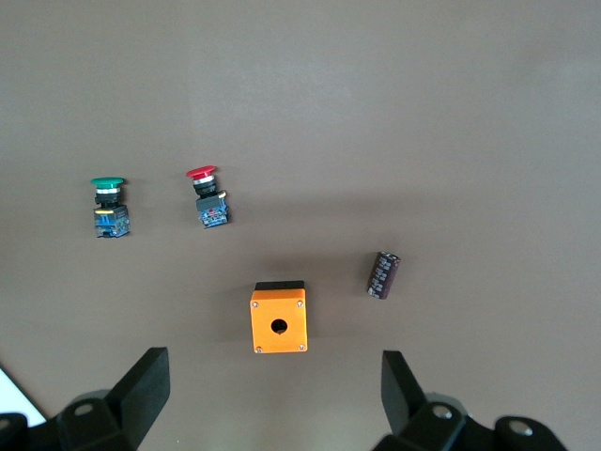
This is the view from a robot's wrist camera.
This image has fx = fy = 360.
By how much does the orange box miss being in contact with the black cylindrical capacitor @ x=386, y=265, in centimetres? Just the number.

9.0

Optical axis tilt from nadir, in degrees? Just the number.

14

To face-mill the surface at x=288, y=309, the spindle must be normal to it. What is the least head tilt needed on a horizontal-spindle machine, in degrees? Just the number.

84

